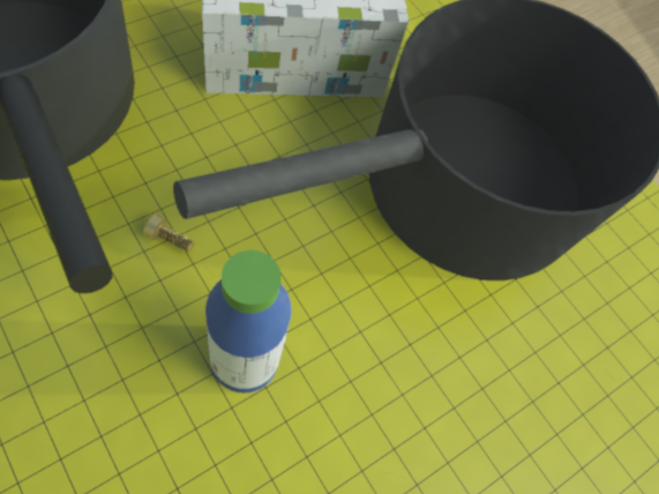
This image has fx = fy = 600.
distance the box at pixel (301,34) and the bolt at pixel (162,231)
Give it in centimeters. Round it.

19 centimeters.

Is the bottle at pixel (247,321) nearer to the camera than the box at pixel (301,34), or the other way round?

The bottle.

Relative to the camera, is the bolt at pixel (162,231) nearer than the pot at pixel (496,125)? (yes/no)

Yes.

